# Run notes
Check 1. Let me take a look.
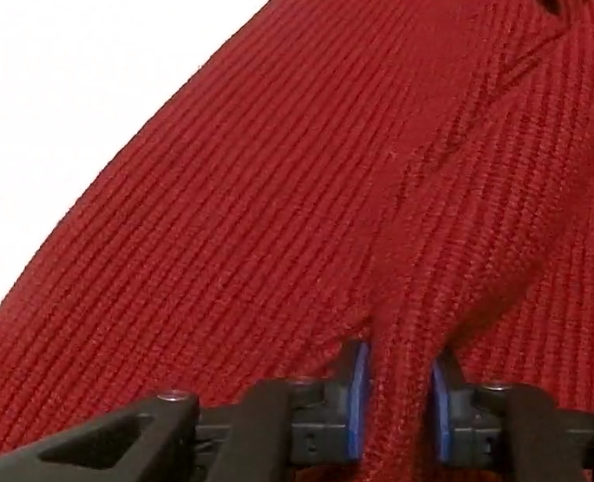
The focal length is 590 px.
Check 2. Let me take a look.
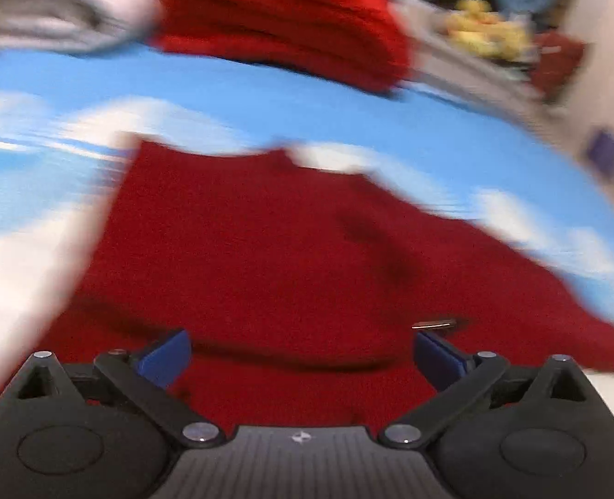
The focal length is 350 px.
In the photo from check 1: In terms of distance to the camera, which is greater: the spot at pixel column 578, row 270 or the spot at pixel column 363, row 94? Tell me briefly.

The spot at pixel column 363, row 94 is further away.

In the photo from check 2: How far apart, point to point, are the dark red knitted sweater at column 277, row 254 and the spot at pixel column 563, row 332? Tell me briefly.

It comes to 35.5 cm.

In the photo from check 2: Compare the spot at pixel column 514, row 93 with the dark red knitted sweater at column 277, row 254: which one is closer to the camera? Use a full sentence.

The dark red knitted sweater at column 277, row 254 is in front.

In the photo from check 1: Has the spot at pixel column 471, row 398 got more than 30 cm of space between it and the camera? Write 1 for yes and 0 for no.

0

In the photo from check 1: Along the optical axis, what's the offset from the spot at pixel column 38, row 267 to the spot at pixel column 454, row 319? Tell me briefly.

Depth difference is -2.5 cm.

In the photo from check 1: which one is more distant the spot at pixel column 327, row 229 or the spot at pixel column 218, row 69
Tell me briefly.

I'd go with the spot at pixel column 218, row 69.

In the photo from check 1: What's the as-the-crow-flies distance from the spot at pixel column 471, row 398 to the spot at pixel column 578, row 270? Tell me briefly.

approx 8.3 cm

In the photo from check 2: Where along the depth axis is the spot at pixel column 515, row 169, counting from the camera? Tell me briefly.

That's 67.2 cm.

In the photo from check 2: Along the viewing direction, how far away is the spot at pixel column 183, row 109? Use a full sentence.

The spot at pixel column 183, row 109 sits about 43.6 cm away.

